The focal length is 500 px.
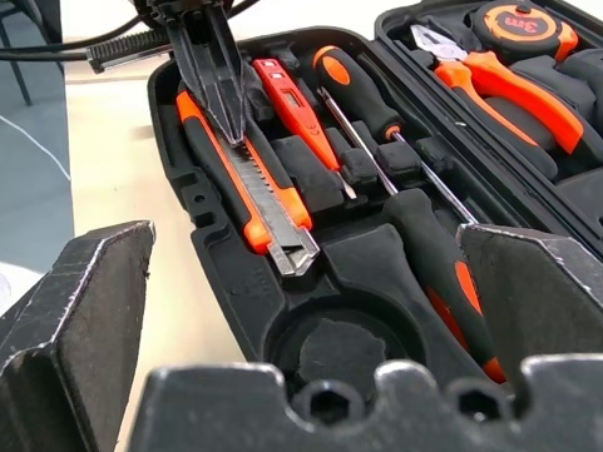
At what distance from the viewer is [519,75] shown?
29.8cm

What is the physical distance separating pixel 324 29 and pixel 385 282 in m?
0.20

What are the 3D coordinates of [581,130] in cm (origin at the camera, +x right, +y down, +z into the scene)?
(14.4, -5.0, 26.4)

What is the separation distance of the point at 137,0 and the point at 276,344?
0.20 m

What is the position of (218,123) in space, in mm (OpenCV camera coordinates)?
(-41, -52, 246)

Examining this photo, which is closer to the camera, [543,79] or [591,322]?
[591,322]

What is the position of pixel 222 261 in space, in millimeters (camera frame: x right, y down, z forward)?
(-33, 14, 207)

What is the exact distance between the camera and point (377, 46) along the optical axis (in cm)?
32.0

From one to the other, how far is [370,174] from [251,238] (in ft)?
0.23

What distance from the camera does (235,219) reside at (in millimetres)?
226

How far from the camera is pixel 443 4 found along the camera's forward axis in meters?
0.35

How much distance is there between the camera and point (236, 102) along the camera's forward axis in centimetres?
24.9

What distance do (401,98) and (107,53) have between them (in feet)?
0.56

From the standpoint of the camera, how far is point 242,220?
0.718 ft

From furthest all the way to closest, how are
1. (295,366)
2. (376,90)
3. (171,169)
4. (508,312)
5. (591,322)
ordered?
(376,90) → (171,169) → (295,366) → (508,312) → (591,322)

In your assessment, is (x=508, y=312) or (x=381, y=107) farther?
(x=381, y=107)

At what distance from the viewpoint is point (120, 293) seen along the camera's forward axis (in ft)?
0.26

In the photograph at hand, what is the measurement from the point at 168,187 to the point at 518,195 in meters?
0.18

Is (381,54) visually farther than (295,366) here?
Yes

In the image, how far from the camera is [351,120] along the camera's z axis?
285mm

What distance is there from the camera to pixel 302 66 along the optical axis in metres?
0.32

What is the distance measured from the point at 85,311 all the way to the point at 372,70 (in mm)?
272

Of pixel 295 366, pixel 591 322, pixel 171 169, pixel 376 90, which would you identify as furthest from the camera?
pixel 376 90
